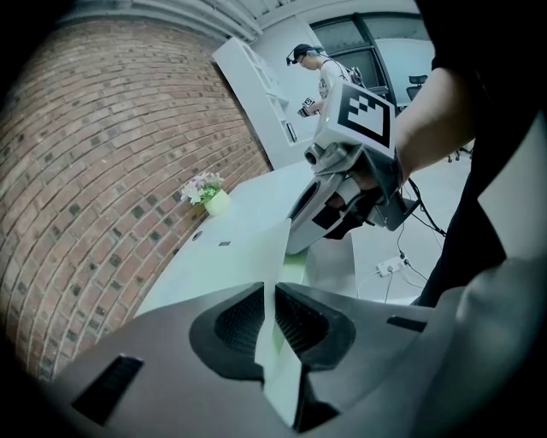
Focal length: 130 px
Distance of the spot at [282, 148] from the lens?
Roughly 1120 millimetres
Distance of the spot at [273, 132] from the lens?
Roughly 1036 millimetres
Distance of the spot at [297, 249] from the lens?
Roughly 140 millimetres
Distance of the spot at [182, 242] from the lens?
Roughly 521 millimetres
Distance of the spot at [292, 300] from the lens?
Roughly 78 millimetres
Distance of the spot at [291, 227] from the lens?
Roughly 140 millimetres
